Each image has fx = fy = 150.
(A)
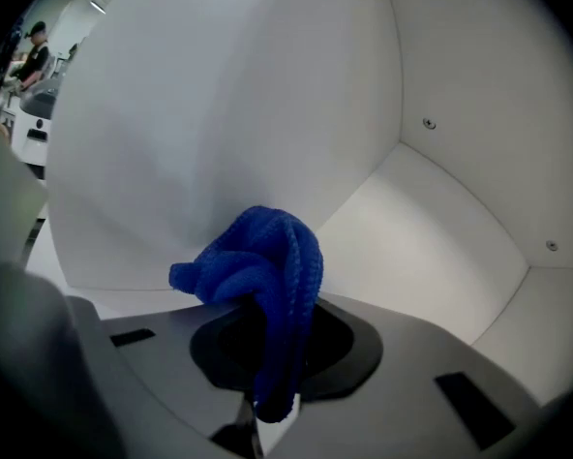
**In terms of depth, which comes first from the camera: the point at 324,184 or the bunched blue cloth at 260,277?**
the bunched blue cloth at 260,277

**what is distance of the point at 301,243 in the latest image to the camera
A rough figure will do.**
3 inches

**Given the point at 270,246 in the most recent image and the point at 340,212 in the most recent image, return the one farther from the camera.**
the point at 340,212 in the most recent image

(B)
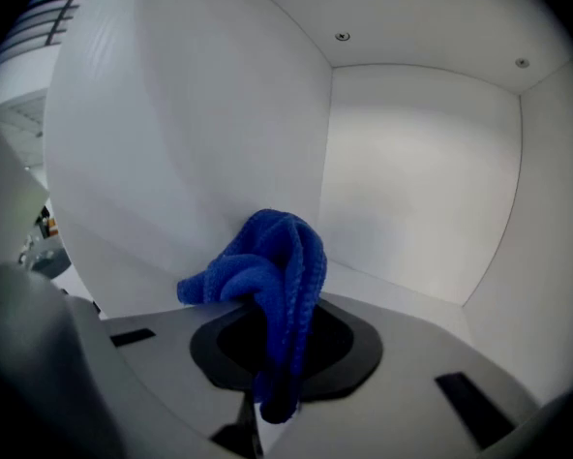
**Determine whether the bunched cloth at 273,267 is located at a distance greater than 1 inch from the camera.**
yes

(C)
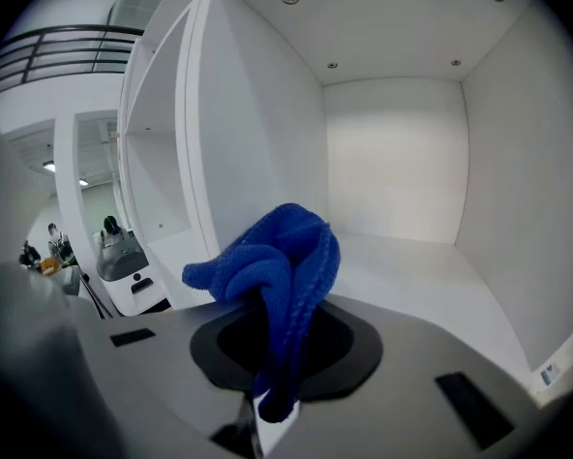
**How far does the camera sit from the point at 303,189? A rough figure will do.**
7 inches

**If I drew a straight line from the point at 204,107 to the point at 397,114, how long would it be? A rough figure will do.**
11 inches

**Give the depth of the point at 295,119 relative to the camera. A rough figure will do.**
5 inches

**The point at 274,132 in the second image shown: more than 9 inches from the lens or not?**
no

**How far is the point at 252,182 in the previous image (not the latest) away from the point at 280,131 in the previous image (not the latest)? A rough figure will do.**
2 inches

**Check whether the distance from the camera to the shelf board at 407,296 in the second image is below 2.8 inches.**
no

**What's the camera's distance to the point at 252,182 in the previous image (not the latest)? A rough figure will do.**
4 inches

